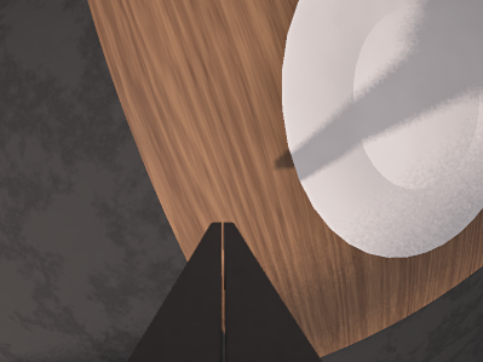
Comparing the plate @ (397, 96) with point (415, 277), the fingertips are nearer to the plate.
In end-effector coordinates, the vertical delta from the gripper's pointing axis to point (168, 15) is 0.100 m up.
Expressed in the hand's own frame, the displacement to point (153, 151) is 0.037 m left, 0.027 m up and 0.032 m forward.
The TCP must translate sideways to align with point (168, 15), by 0.027 m left.
